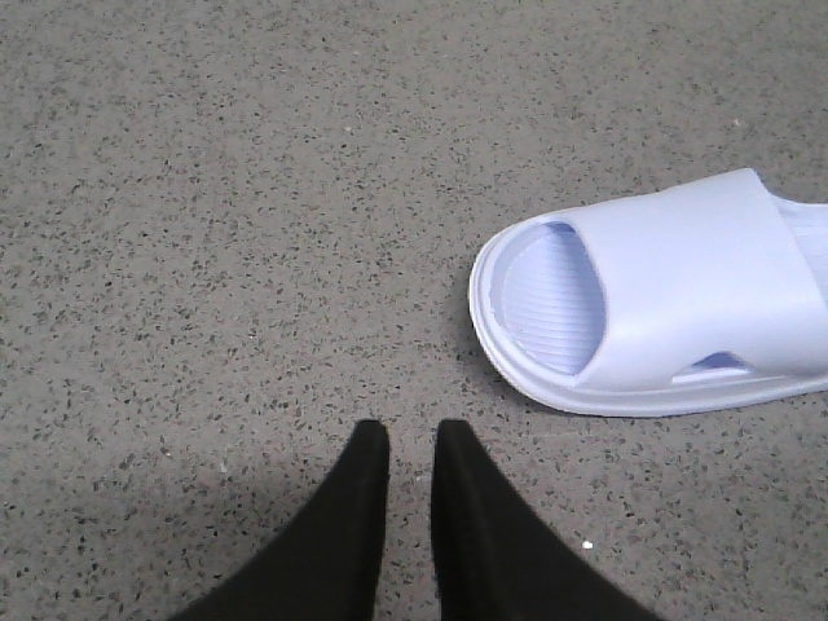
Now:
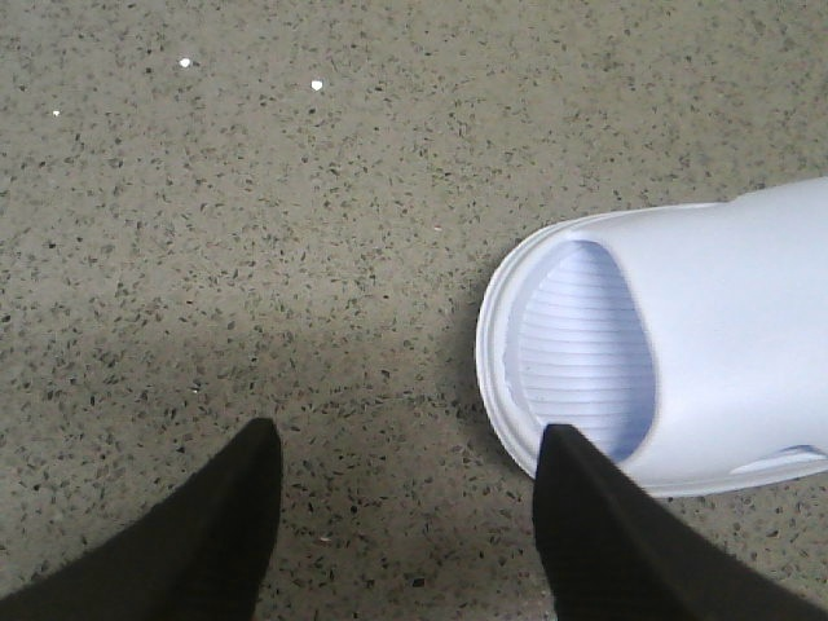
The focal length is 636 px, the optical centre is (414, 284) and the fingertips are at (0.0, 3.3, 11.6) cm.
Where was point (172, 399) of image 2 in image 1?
[234, 342]
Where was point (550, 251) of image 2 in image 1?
[526, 229]
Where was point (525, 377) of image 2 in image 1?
[508, 314]
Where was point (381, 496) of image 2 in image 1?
[395, 414]
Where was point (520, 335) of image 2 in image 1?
[504, 285]
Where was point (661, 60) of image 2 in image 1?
[617, 111]
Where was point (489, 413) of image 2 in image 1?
[480, 335]
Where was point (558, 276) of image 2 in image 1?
[534, 250]
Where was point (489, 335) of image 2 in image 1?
[479, 283]
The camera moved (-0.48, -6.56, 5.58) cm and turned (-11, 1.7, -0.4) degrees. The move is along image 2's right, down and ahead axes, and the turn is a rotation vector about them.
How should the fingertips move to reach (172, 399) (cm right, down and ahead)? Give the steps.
Match in image 1: (234, 342)
Lens distortion: small
Without the rotation = (234, 342) rotated by (11, -1.7, 0.4) degrees = (213, 218)
Shift in y = 218 - 399 = -181 px
Pixels from centre = 218 - 284 = -66 px
Depth = (focal length * move down - pixels from centre * move ahead) / shift = (636 * (-6.56) - (-66) * 5.58) / (-181) = (-4172.16 - (-368.28)) / (-181) = -3803.88 / (-181) = 21.0 cm
Right of the camera = (x - centre x) * depth / focal length = (172 - 414) * 21.0 / 636 = -8.0 cm
Down from the camera = (y - centre y) * depth / focal length = (399 - 284) * 21.0 / 636 = 3.8 cm
From the fingertips = (right, down, depth) - fingertips = (-8.0, 3.8, 21.0) - (0.0, 3.3, 11.6) = (-8.0, 0.5, 9.4) cm
Would the fingertips close on that exact spot? no
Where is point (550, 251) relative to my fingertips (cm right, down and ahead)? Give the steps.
Match in image 1: (526, 229)
Lens distortion: small
Without the rotation = (526, 229) rotated by (11, -1.7, 0.4) degrees = (511, 104)
Shift in y = 104 - 251 = -147 px
Pixels from centre = 104 - 284 = -180 px
Depth = (focal length * move down - pixels from centre * move ahead) / shift = (636 * (-6.56) - (-180) * 5.58) / (-147) = (-4172.16 - (-1004.4)) / (-147) = -3167.76 / (-147) = 21.5 cm
Right of the camera = (x - centre x) * depth / focal length = (550 - 414) * 21.5 / 636 = 4.6 cm
Down from the camera = (y - centre y) * depth / focal length = (251 - 284) * 21.5 / 636 = -1.1 cm
From the fingertips = (right, down, depth) - fingertips = (4.6, -1.1, 21.5) - (0.0, 3.3, 11.6) = (4.6, -4.4, 9.9) cm
Would the fingertips close on that exact spot? no
